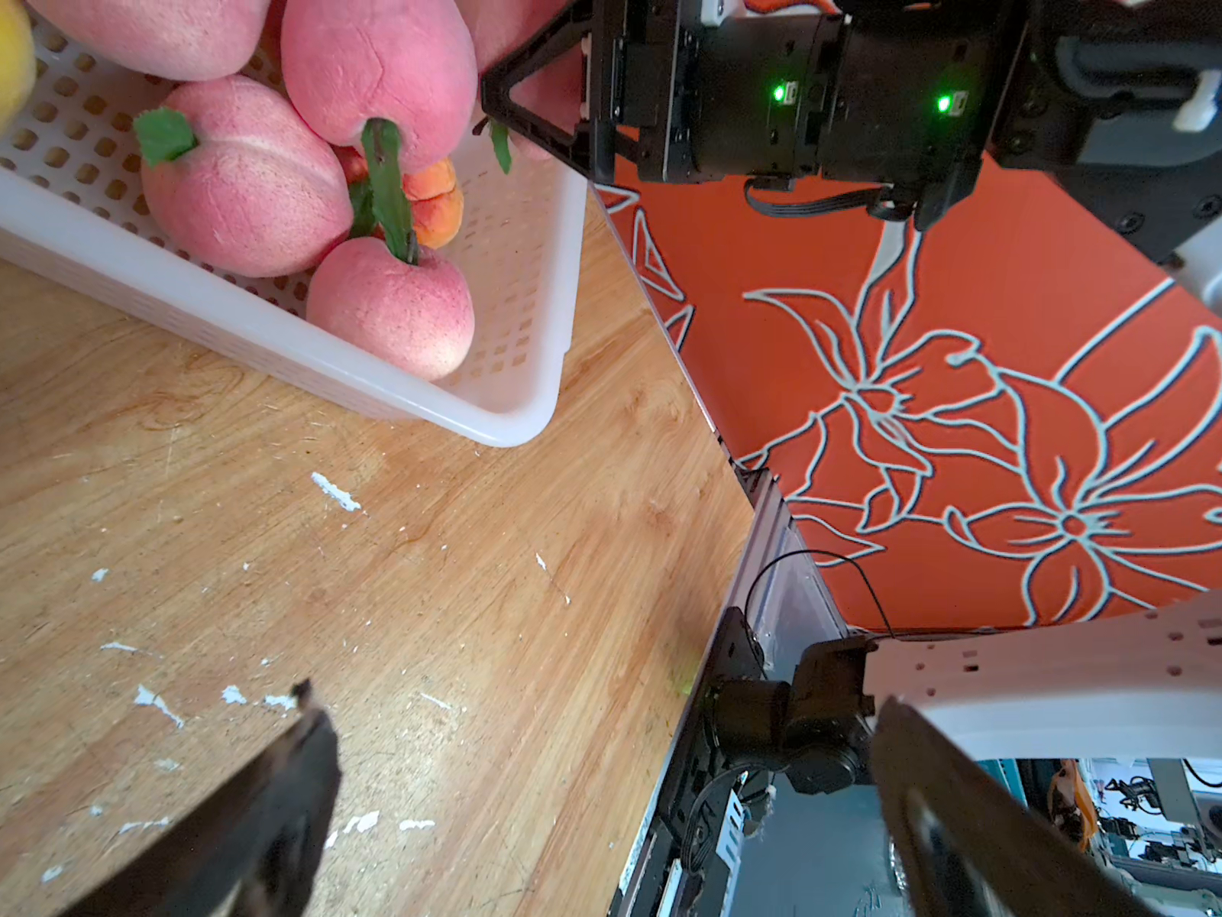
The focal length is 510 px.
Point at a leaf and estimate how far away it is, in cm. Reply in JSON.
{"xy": [165, 131], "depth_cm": 18.1}
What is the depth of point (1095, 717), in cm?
29.2
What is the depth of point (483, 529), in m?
0.322
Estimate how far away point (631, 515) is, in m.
0.434
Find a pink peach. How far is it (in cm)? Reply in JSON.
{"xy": [374, 59], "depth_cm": 20.0}
